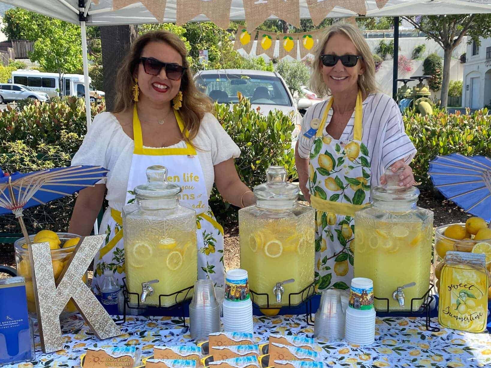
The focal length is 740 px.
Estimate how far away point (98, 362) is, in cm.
159.7
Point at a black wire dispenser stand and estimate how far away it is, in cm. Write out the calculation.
Position in the image: (156, 310)
Edges: (123, 302), (189, 302)
Span in pixels = 189 - 123 = 66 px
True span ~ 15.7 cm
Distance from the camera = focal length * true span / span in pixels = 740 * 15.7 / 66 = 176.0 cm
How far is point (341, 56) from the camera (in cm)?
245.7
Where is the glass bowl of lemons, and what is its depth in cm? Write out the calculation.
Position in the image: (58, 262)
Edges: (34, 315), (51, 231)
Span in pixels = sqrt((51 - 34)**2 + (315 - 231)**2) = 86 px
True span ~ 20.2 cm
Distance from the camera = focal length * true span / span in pixels = 740 * 20.2 / 86 = 173.8 cm
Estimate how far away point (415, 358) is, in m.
1.618
